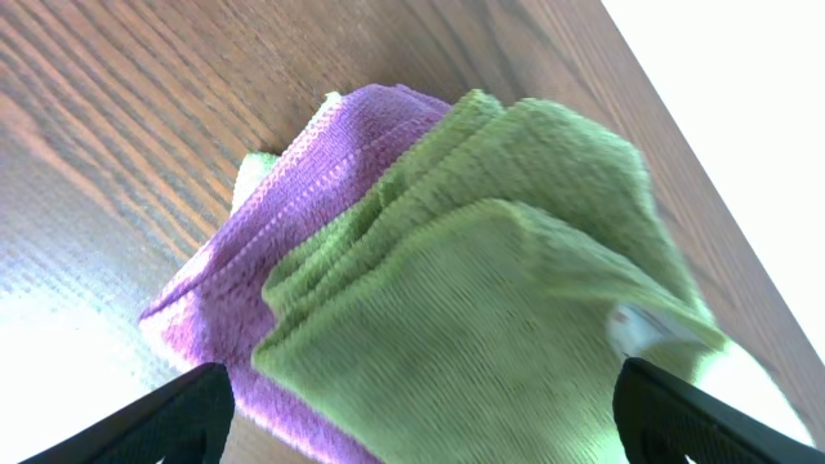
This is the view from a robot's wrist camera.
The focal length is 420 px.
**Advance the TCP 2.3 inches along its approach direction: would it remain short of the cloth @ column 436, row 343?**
No

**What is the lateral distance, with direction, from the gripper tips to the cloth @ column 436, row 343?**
Right by 0.3 inches

